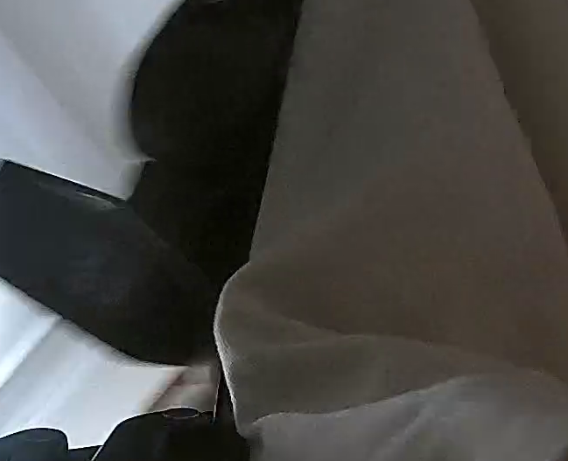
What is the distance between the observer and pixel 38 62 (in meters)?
1.519

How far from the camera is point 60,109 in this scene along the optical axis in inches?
64.61

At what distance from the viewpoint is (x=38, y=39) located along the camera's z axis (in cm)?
148.7

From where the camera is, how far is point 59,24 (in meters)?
1.522
